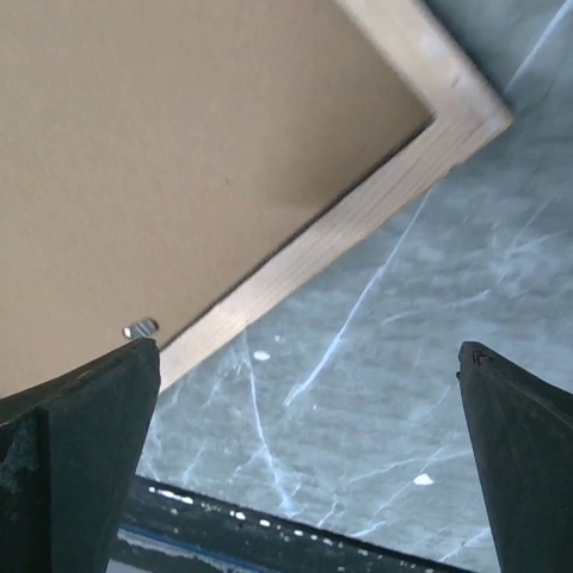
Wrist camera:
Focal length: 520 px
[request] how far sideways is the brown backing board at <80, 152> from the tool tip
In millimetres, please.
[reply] That's 91 millimetres to the left.
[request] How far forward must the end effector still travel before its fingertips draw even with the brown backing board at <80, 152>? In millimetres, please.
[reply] 87 millimetres more.
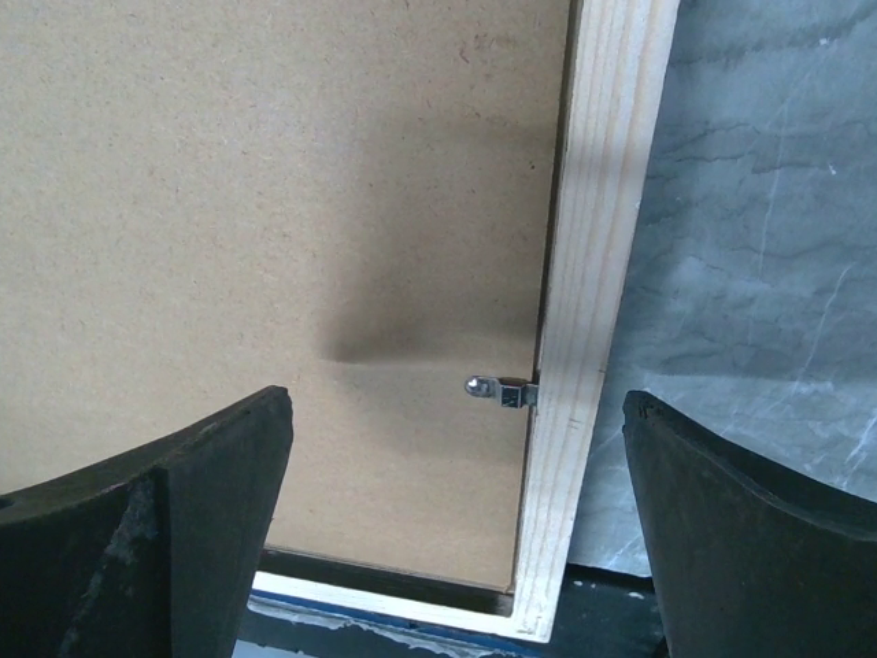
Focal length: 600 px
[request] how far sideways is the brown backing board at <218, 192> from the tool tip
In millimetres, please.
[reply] That's 63 millimetres to the left.
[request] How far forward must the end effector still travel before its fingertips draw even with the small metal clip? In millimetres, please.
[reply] 15 millimetres more.
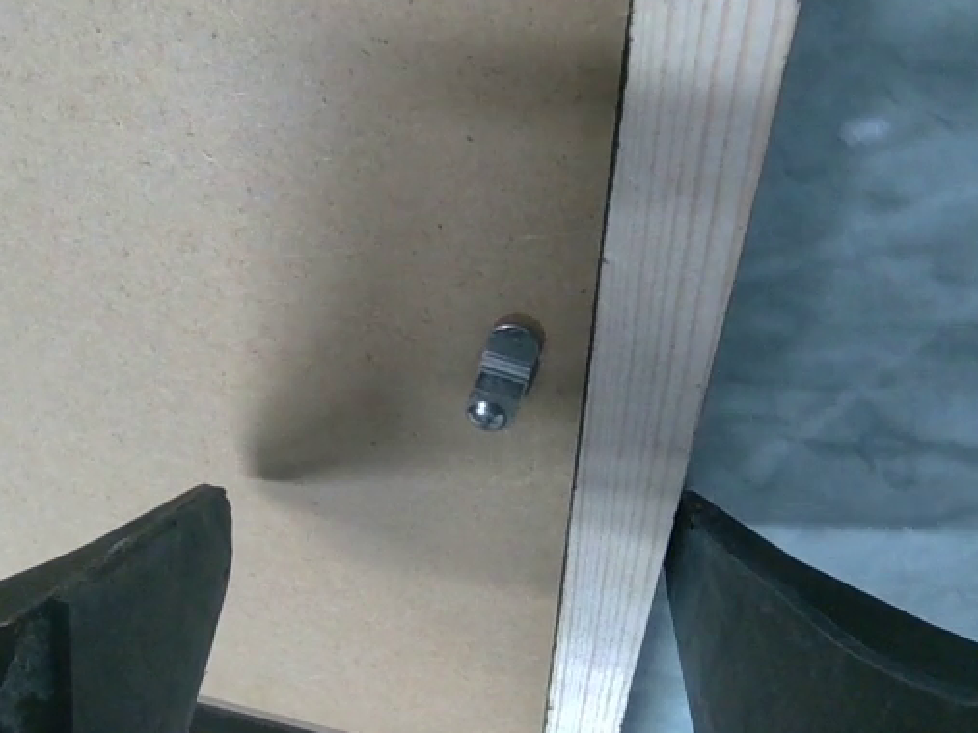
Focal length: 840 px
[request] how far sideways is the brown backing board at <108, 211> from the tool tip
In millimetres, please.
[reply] That's 54 millimetres to the left.
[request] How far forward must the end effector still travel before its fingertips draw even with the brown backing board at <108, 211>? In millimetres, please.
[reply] 29 millimetres more.
